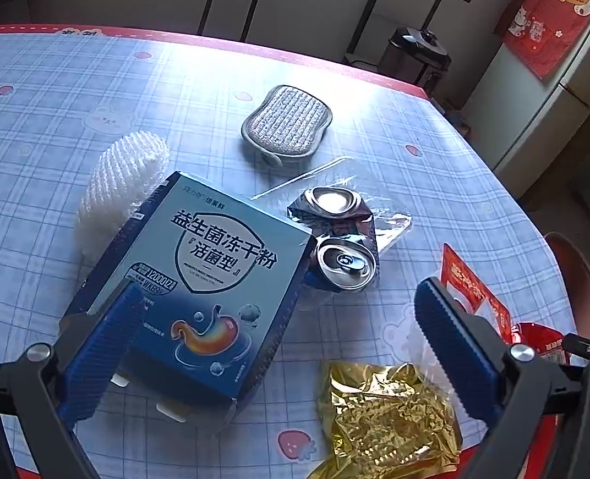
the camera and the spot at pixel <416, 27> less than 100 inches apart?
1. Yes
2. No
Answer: 1
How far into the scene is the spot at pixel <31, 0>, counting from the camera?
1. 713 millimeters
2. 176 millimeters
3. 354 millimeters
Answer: 1
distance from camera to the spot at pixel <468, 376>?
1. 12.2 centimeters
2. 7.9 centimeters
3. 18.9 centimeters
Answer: 2
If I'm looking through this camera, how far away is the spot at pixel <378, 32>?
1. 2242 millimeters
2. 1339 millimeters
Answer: 2
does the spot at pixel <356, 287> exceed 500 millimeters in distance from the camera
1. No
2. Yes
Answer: 1
